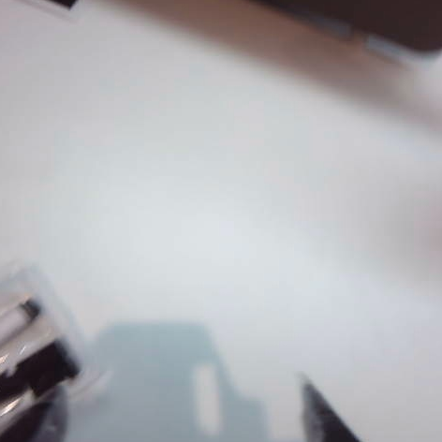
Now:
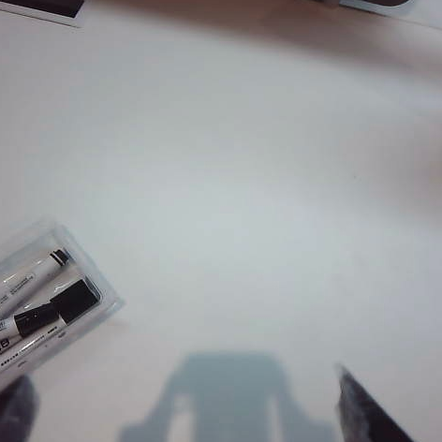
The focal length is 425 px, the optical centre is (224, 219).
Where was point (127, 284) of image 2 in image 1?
[112, 350]
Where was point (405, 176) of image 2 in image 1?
[425, 247]
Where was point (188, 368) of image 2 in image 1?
out of view
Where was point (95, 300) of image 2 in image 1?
[72, 372]
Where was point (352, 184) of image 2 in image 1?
[372, 250]
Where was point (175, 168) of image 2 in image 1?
[180, 208]
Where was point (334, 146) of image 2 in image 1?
[355, 203]
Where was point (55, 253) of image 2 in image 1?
[24, 304]
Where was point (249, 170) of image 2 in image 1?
[263, 221]
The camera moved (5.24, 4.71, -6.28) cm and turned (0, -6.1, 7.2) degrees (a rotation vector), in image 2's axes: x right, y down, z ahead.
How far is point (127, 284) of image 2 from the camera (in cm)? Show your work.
Match in image 1: (112, 350)
Lens distortion: small
Without the rotation = (112, 350) rotated by (0, 6.1, -7.2) degrees = (176, 357)
Disparity in y = 357 - 284 = 73 px
Pixels from centre = 357 - 219 = 138 px
Depth = (focal length · move down - pixels from centre · move ahead) / disparity = (425 · 4.71 - 138 · (-6.28)) / 73 = (2001.75 - (-866.64)) / 73 = 2868.39 / 73 = 39.3 cm
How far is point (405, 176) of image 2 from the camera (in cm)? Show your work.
Match in image 1: (425, 247)
Lens distortion: small
Without the rotation = (425, 247) rotated by (0, 6.1, -7.2) degrees = (486, 219)
Disparity in x = 486 - 405 = 81 px
Pixels from centre = 486 - 224 = 262 px
Depth = (focal length · move right - pixels from centre · move ahead) / disparity = (425 · 5.24 - 262 · (-6.28)) / 81 = (2227 - (-1645.36)) / 81 = 3872.36 / 81 = 47.8 cm
